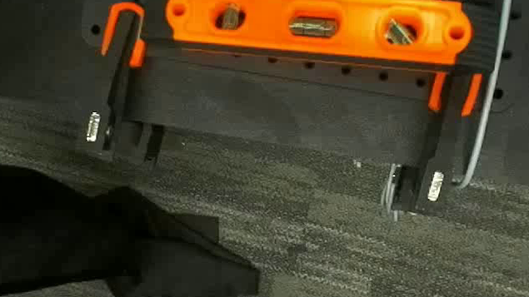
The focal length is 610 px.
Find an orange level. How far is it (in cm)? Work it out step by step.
Pixel: (321, 22)
Opposite edges: (164, 10), (472, 35)
Apparent size = sqrt((472 - 164)**2 + (35 - 10)**2) = 309 px
True size ~ 19.8 cm
Distance = focal length * true size / apparent size = 610 * 19.8 / 309 = 39.1 cm
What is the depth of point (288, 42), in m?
0.391
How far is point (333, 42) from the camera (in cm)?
38.7
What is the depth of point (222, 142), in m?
1.231
